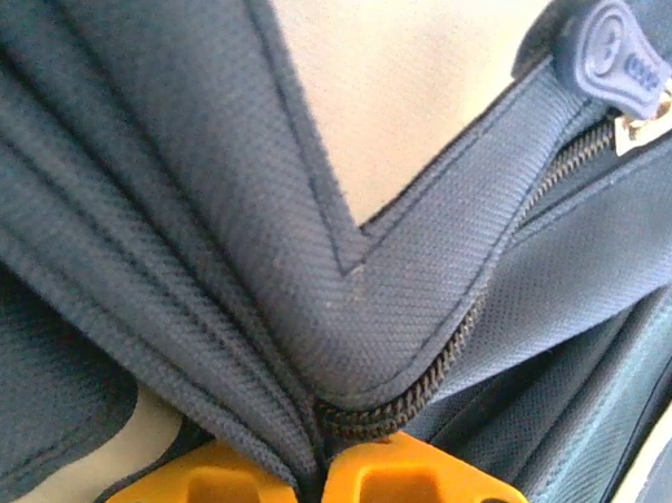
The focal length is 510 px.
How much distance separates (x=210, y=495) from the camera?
0.229 feet

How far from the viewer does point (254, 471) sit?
0.230ft

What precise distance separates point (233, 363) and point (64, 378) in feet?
0.076

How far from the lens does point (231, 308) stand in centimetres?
6.3

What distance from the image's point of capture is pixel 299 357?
0.219ft

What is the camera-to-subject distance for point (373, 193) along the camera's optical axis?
7.3 cm

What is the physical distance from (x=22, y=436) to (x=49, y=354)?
0.42 inches

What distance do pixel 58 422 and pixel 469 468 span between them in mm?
55

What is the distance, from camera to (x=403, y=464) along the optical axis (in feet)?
0.236

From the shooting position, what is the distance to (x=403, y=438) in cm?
8.0

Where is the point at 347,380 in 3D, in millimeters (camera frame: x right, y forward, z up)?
(2, 70, -18)

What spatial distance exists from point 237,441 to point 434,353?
0.033 meters

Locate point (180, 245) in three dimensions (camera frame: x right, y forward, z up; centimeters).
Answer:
(-1.8, 5.8, 0.1)

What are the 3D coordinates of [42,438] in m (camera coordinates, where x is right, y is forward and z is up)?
(-0.038, 0.062, -0.024)

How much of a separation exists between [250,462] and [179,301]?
2.8cm

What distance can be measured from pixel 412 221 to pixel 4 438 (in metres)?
0.061

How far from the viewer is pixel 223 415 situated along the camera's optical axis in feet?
0.209

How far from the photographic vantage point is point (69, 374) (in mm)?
64
